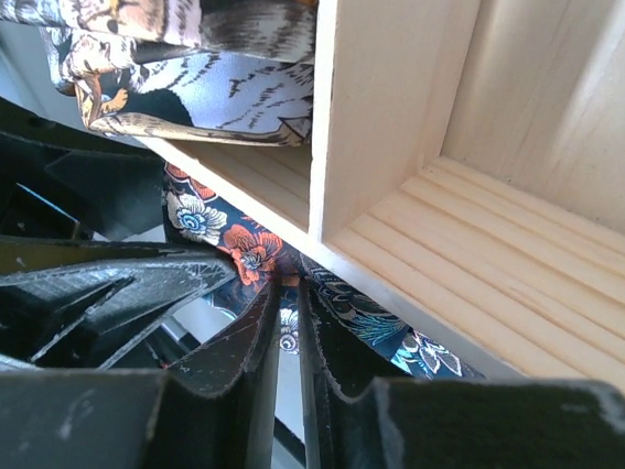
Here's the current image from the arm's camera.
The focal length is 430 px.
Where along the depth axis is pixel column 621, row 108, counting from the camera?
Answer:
roughly 7.9 cm
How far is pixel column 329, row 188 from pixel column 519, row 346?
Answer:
roughly 4.1 cm
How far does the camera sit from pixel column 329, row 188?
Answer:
roughly 7.7 cm
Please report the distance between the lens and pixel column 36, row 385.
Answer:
roughly 3.2 cm
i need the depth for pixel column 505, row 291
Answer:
roughly 7.8 cm
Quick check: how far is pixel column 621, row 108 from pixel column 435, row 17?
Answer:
roughly 3.8 cm
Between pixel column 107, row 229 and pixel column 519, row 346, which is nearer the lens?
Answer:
pixel column 519, row 346
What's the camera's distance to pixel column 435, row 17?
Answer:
roughly 7.5 cm
